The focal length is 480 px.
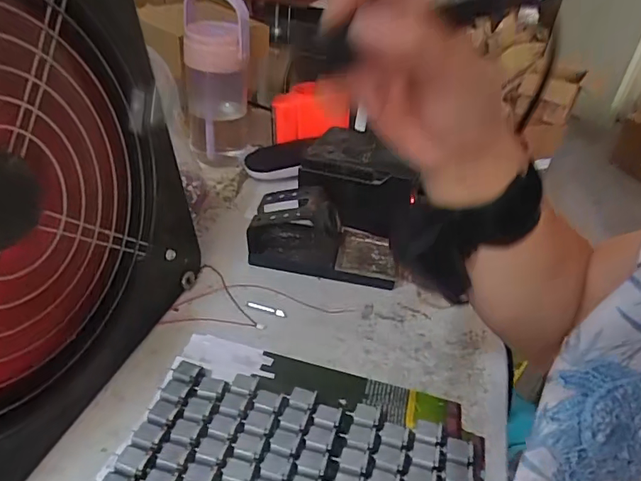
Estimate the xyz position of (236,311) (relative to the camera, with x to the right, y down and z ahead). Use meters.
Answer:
(-0.082, 0.069, 0.471)

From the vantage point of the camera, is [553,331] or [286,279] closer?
[553,331]

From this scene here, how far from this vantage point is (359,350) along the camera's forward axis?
1.476 ft

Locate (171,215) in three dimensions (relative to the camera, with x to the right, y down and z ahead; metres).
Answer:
(-0.137, -0.023, 0.448)

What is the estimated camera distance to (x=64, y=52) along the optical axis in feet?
1.030

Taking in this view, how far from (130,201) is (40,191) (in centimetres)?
8.8

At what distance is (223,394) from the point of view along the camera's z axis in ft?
1.250

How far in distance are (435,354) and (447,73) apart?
11.22 inches

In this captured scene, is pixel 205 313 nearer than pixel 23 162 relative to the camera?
No

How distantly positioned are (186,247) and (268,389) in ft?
0.545

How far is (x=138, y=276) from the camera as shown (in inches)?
16.67

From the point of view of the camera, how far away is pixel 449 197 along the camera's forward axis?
0.949 ft

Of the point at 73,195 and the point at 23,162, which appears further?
the point at 73,195

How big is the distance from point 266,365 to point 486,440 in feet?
0.627

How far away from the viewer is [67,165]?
328mm

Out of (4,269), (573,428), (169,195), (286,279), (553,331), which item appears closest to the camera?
(573,428)

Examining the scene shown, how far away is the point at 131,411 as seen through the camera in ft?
1.226

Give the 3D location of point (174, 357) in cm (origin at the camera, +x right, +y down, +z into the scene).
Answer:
(-12.5, 10.0, 41.6)

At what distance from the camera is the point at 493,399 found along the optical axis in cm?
42.2

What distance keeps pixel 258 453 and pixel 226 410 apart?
45mm

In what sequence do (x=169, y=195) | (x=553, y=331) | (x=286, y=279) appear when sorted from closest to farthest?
(x=553, y=331) < (x=169, y=195) < (x=286, y=279)

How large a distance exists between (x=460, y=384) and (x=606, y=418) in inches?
8.45

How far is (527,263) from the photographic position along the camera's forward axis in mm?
314
